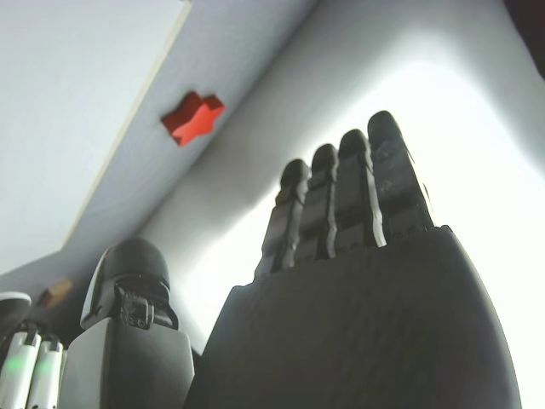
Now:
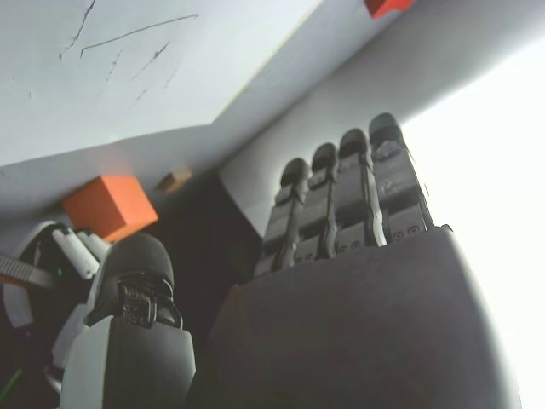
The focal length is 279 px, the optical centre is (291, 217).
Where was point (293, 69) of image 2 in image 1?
[133, 187]
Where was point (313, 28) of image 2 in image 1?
[126, 164]
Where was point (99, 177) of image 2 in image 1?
out of view
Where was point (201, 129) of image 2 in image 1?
[54, 254]
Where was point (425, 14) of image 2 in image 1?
[241, 124]
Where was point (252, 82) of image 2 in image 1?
[88, 210]
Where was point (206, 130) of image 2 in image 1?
[62, 253]
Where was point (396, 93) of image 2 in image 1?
[241, 183]
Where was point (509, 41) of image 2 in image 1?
[304, 140]
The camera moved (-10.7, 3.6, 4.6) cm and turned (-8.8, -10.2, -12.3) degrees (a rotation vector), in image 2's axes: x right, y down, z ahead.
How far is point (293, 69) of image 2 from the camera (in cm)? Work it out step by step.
Match in image 1: (133, 187)
Lens distortion: small
Corrected for the turn = (133, 187) rotated by (8.8, 10.2, 12.3) degrees = (202, 120)
Parallax in x = 202 - 293 = -91 px
Pixels from centre = 202 - 291 = -89 px
Depth = (focal length * move right - pixels from centre * move ahead) / parallax = (279 * (-10.7) - (-89) * 4.6) / (-91) = (-2985.3 - (-409.4)) / (-91) = -2575.9 / (-91) = 28.3 cm
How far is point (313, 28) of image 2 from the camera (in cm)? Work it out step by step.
Match in image 1: (126, 164)
Lens distortion: small
Corrected for the turn = (126, 164) rotated by (8.8, 10.2, 12.3) degrees = (199, 96)
Parallax in x = 199 - 313 = -114 px
Pixels from centre = 199 - 291 = -92 px
Depth = (focal length * move right - pixels from centre * move ahead) / parallax = (279 * (-10.7) - (-92) * 4.6) / (-114) = (-2985.3 - (-423.2)) / (-114) = -2562.1 / (-114) = 22.5 cm
